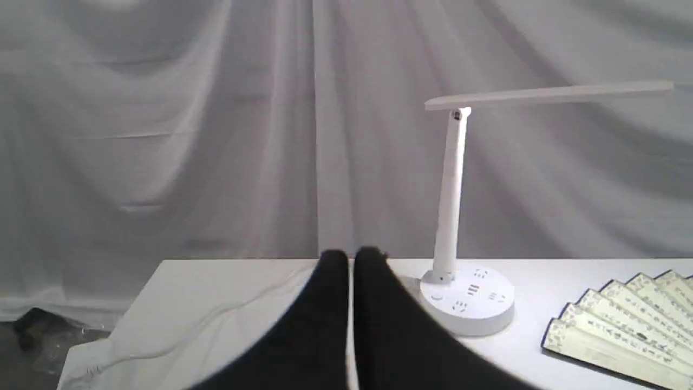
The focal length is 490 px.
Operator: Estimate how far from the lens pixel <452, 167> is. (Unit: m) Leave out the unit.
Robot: 0.689
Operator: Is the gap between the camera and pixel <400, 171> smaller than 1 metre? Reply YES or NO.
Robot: NO
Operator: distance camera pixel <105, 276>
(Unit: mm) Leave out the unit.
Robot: 1960
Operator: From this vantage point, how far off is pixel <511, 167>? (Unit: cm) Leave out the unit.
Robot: 163.5
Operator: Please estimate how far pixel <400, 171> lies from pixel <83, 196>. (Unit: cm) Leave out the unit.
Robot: 118.4
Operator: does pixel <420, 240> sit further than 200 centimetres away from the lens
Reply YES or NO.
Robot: NO
